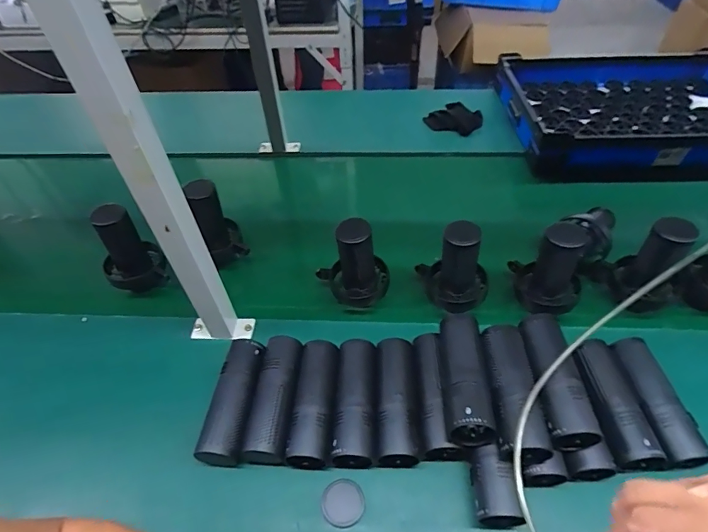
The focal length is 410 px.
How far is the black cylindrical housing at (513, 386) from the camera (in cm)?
51.4
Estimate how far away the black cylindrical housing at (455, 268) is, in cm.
65.5
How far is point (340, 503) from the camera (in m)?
0.508
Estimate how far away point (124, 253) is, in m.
0.668
